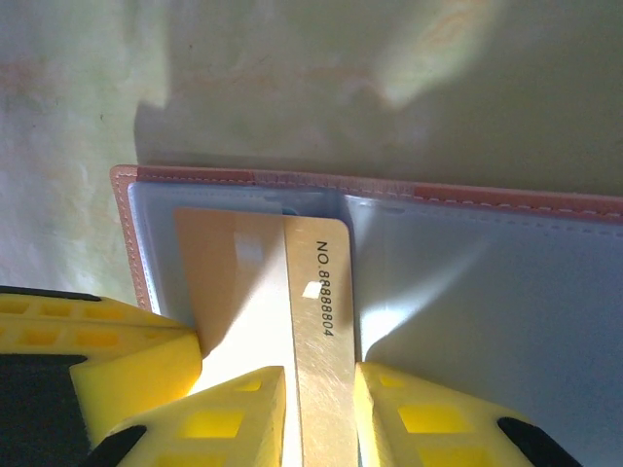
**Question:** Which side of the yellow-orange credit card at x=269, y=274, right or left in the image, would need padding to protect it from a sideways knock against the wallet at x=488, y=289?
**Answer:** right

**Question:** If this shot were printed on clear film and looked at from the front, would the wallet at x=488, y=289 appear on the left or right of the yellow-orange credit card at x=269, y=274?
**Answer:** right

